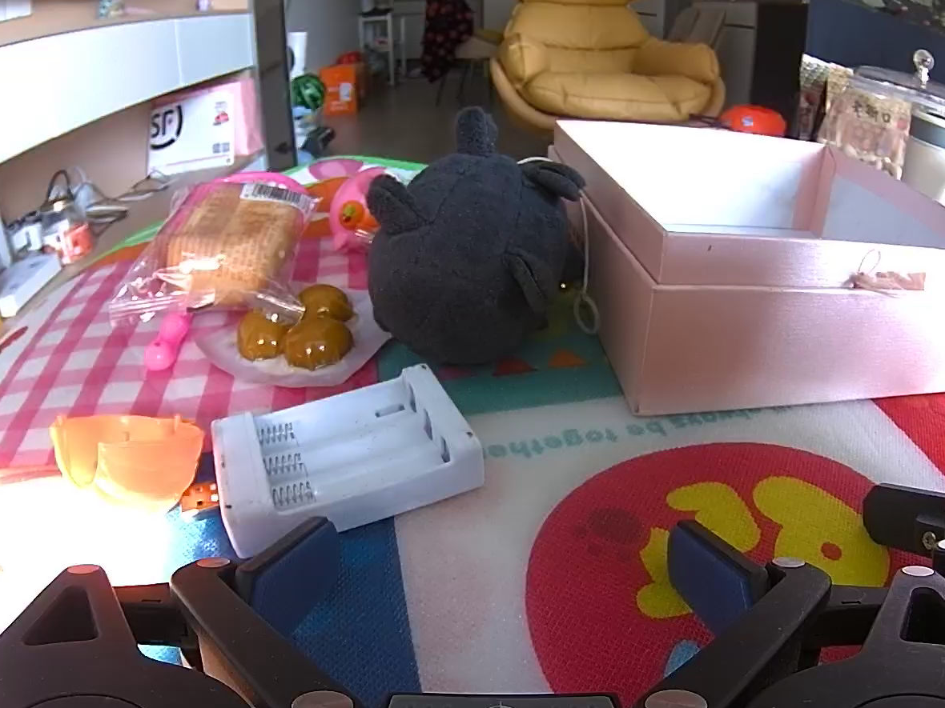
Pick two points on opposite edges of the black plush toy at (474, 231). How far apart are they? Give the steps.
True size ≈ 8.5 cm
Edge pixels: (395, 341), (528, 158)
Size in pixels = √((528 − 395)² + (341 − 158)²) = 226 px
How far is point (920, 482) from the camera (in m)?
0.177
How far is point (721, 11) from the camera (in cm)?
330.5
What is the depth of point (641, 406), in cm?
20.7
